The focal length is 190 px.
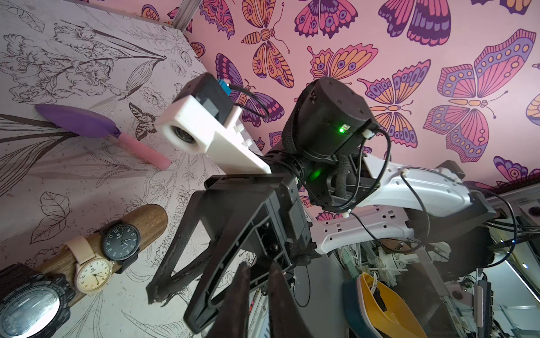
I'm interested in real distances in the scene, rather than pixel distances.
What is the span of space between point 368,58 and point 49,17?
75.5cm

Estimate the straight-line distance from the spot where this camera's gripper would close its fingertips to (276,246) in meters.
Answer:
0.053

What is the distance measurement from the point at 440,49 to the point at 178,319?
0.813 meters

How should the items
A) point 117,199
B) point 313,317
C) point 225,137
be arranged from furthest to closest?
point 117,199, point 225,137, point 313,317

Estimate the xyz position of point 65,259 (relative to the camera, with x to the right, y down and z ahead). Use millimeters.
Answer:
(-203, 91, 196)

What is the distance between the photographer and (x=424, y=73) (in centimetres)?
51.5

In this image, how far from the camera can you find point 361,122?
17.0 centimetres

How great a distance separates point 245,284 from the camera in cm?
7.8

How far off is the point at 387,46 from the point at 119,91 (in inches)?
27.20

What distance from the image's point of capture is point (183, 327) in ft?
1.047

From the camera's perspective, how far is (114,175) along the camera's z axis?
342 mm

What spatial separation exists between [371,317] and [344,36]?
82.1 cm

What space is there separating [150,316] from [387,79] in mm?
752

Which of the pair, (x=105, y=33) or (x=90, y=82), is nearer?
(x=90, y=82)

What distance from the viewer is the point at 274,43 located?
62.8 cm

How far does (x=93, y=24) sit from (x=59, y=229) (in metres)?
0.449

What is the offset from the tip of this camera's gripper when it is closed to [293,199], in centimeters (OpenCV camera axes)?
(2.5, -2.6, 5.2)

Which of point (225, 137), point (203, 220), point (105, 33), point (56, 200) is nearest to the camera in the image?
point (225, 137)

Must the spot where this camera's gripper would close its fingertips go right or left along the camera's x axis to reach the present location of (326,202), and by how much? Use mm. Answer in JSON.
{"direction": "right", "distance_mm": 81}

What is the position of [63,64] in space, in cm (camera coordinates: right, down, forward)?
(-37.5, -17.9, 35.8)

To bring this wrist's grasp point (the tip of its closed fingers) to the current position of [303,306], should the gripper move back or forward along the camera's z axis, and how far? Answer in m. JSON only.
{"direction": "back", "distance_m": 0.030}

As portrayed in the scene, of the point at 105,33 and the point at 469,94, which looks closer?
the point at 105,33

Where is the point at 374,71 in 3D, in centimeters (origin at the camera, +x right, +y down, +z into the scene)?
(33.4, -25.9, 55.5)

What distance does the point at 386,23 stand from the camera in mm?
506

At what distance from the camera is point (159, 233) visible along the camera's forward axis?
0.284 metres

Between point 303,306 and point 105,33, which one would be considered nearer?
point 303,306

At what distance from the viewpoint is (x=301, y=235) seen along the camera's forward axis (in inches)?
6.17
